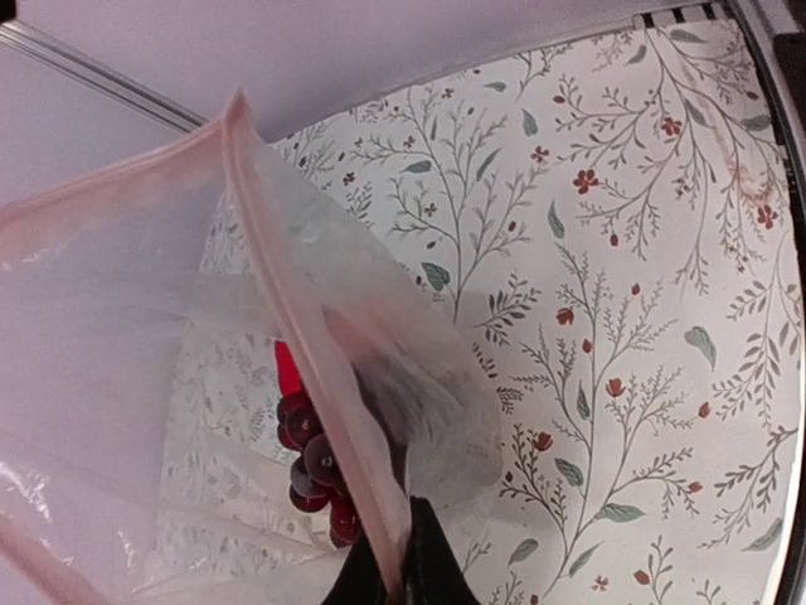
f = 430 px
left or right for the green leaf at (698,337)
Right.
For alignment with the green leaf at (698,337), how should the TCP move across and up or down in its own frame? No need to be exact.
Right 7in, down 1in.
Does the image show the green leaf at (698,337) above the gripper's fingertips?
Yes.
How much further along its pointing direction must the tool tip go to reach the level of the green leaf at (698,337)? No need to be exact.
4in.
